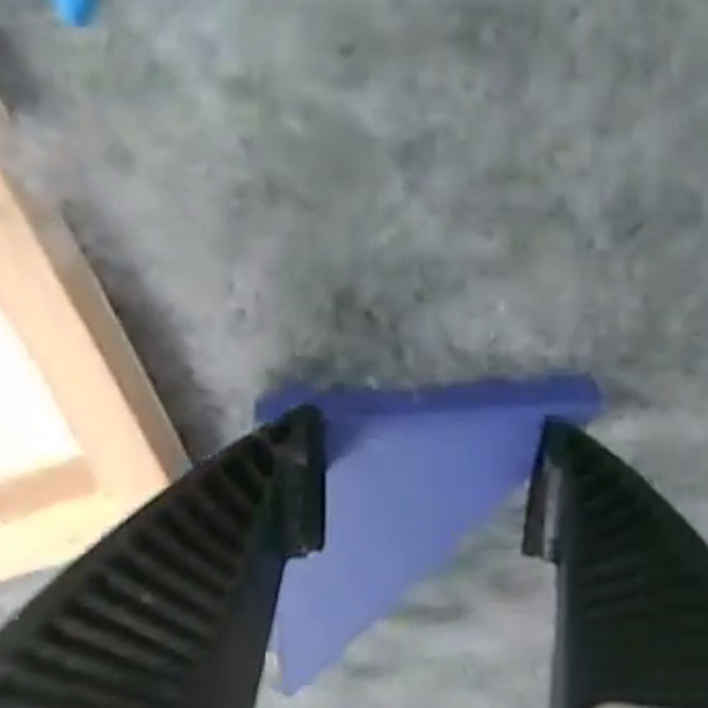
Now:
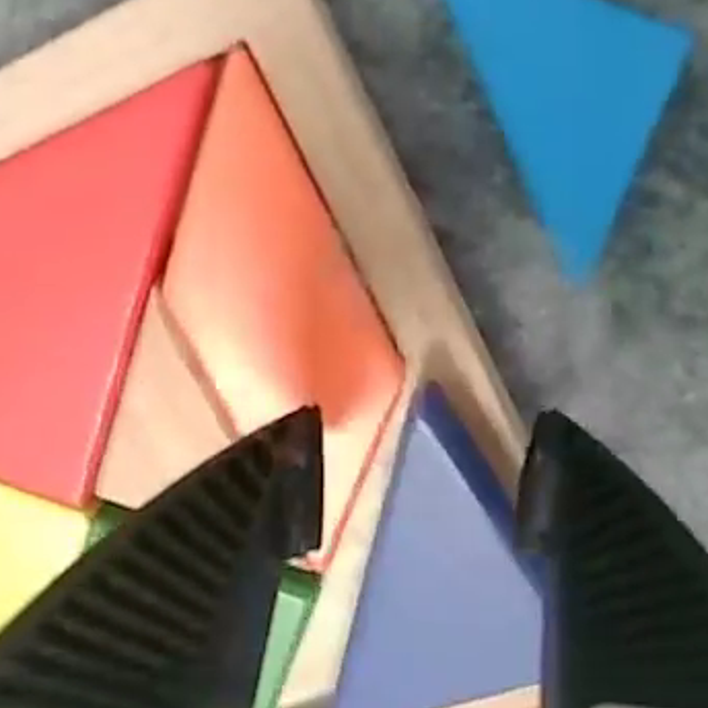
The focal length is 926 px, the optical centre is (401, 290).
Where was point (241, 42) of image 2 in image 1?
out of view
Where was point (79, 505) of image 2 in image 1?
out of view
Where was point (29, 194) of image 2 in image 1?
out of view
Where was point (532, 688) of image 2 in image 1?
[75, 501]
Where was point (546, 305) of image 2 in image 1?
[72, 58]
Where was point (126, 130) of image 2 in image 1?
out of view
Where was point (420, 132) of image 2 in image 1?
out of view
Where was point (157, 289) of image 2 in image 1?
out of view
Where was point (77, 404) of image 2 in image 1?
out of view
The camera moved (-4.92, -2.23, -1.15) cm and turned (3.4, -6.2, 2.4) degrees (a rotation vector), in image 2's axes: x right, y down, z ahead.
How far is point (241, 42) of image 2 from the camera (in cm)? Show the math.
Same point in image 1: out of view, so can't triangulate
Depth ≈ 11.4 cm
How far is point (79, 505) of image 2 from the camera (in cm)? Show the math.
Same point in image 1: out of view, so can't triangulate
Depth ≈ 13.6 cm
